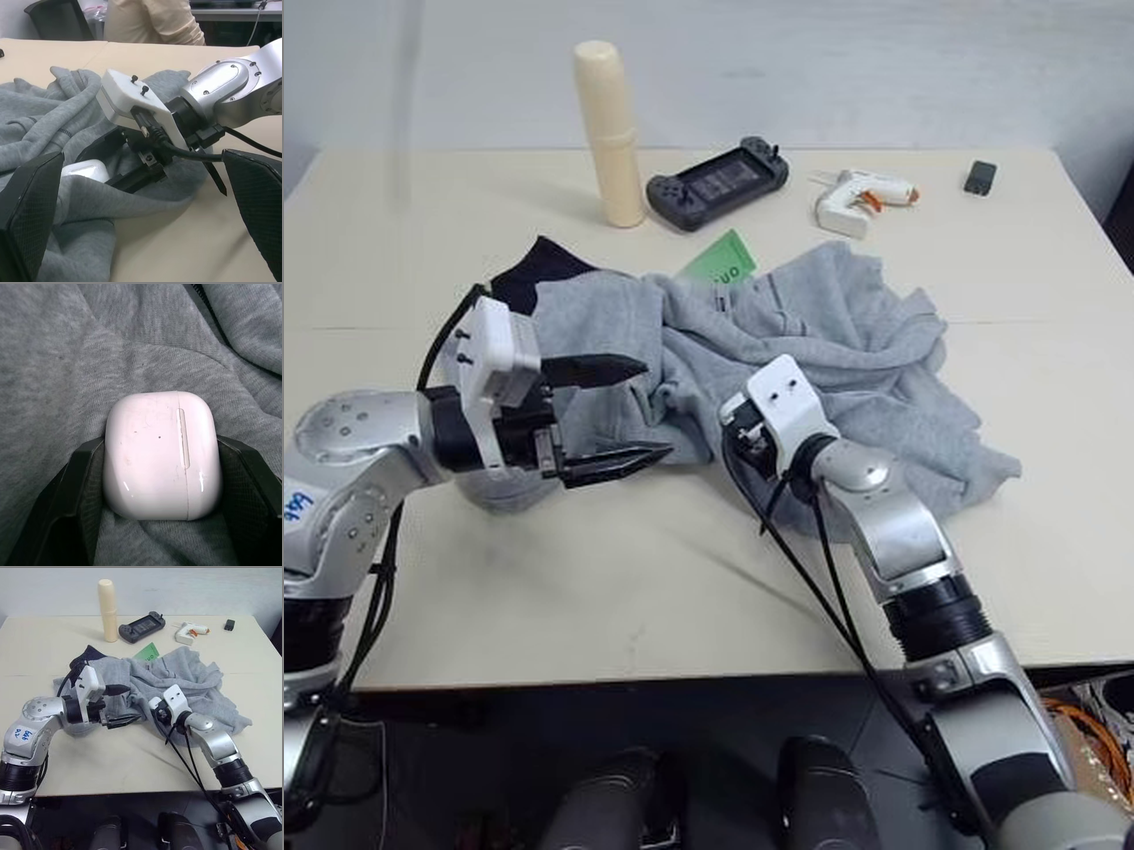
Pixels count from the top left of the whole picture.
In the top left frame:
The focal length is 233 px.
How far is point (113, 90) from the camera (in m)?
0.183
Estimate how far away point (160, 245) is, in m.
0.211
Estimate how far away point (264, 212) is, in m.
0.074
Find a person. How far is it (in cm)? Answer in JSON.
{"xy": [153, 21], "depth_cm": 79.3}
